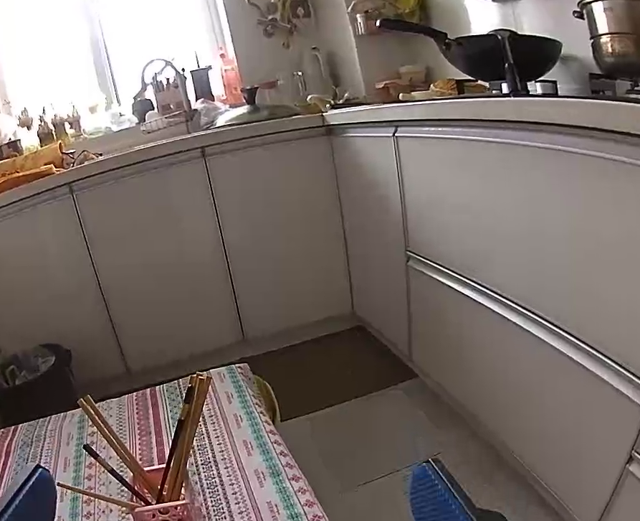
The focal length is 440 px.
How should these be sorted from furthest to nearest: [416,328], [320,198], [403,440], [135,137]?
[135,137]
[320,198]
[416,328]
[403,440]

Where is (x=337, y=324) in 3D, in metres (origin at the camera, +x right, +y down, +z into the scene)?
(0.064, 0.223, 1.549)

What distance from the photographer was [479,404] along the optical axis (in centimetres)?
92.3

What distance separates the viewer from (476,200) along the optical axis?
0.807m

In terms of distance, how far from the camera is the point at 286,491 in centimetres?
52.5

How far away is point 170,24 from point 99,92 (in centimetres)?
43.2

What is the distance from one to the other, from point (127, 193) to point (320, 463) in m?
0.897

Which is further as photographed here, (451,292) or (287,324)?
(287,324)

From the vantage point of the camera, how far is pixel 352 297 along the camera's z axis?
1.541 m

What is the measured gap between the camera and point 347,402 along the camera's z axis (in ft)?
3.912

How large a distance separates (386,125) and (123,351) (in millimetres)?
1021

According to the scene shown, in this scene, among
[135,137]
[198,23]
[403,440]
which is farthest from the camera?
[198,23]

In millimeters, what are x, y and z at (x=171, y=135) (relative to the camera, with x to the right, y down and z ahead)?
(-536, -488, 1568)

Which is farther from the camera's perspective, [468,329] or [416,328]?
[416,328]

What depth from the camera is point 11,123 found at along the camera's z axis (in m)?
1.416

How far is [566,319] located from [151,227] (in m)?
1.079

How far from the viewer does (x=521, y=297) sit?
2.444 feet

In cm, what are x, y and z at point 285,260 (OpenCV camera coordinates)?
(-10.9, 0.1, 140.9)

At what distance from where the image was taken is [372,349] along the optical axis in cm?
145.1

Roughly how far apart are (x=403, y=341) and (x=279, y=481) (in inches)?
29.51

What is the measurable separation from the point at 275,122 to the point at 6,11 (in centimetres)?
139.9

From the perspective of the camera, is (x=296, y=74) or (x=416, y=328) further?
(x=296, y=74)

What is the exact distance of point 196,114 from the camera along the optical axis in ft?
5.110
